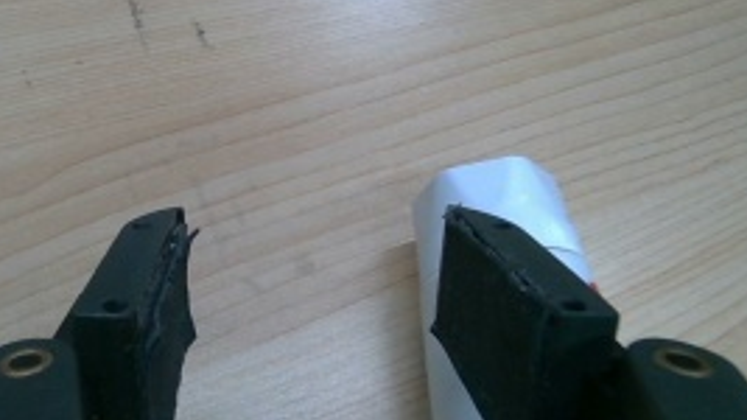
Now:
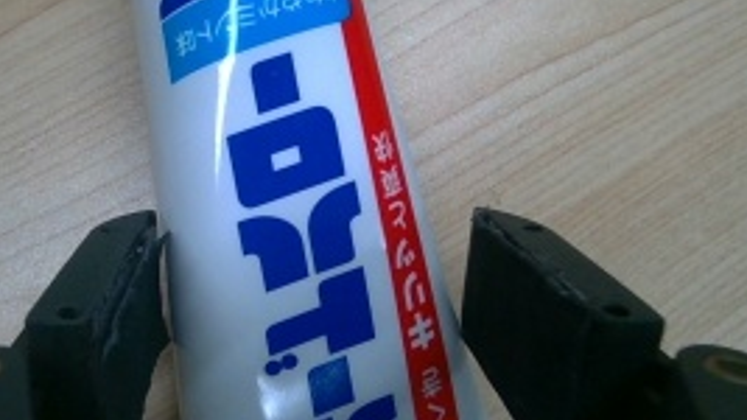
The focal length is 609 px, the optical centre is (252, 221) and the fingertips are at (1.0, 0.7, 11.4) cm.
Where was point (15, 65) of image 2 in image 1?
[302, 355]
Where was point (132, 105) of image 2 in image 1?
[415, 396]
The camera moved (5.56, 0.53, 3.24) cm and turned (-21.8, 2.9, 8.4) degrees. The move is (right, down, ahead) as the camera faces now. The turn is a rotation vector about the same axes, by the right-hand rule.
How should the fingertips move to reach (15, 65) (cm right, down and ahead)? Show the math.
Match in image 1: (302, 355)
Lens distortion: small
With the camera's turn undone = (302, 355) rotated by (21.8, -2.9, -8.4) degrees = (272, 115)
Parallax in x = 272 - 15 = 257 px
Pixels from centre = 272 - 252 = 20 px
Depth = (focal length × move right - pixels from centre × move ahead) / parallax = (609 × 5.56 - 20 × 3.24) / 257 = (3386.04 - 64.8) / 257 = 3321.24 / 257 = 12.9 cm
Right of the camera = (x - centre x) × depth / focal length = (15 - 252) × 12.9 / 609 = -5.0 cm
Down from the camera = (y - centre y) × depth / focal length = (65 - 221) × 12.9 / 609 = -3.3 cm
Offset = (right, down, depth) - fingertips = (-5.0, -3.3, 12.9) - (1.0, 0.7, 11.4) = (-6.0, -4.0, 1.5) cm
Is that point where the fingertips would close? no
